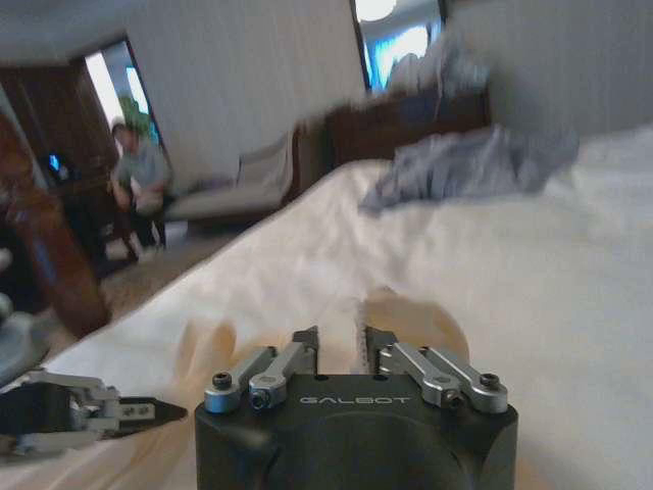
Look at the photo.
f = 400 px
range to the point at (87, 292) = 0.8 meters
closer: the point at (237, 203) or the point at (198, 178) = the point at (237, 203)
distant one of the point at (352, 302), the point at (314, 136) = the point at (314, 136)
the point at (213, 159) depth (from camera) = 4.2 meters
